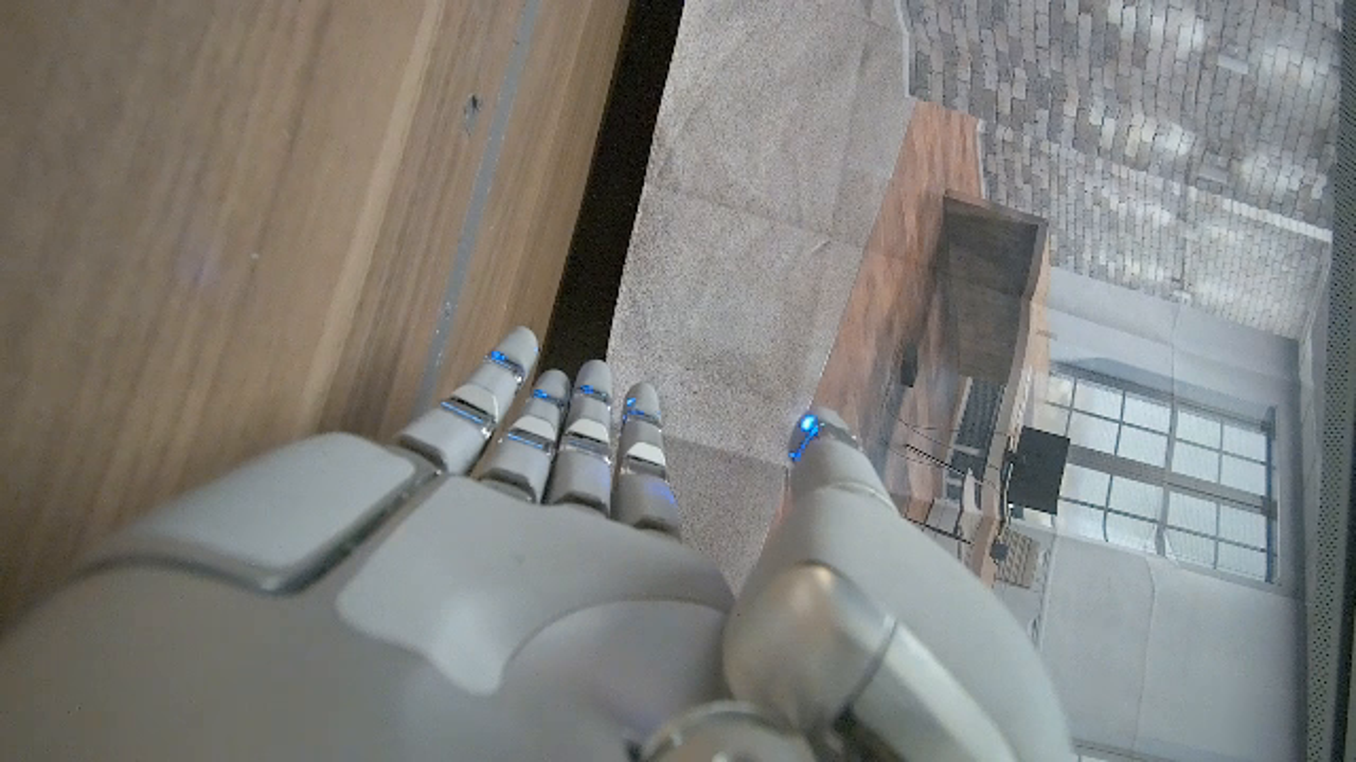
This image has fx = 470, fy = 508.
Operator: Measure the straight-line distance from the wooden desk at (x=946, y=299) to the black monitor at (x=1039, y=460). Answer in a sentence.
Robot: Measured point to point, the wooden desk at (x=946, y=299) and the black monitor at (x=1039, y=460) are 0.180 metres apart.
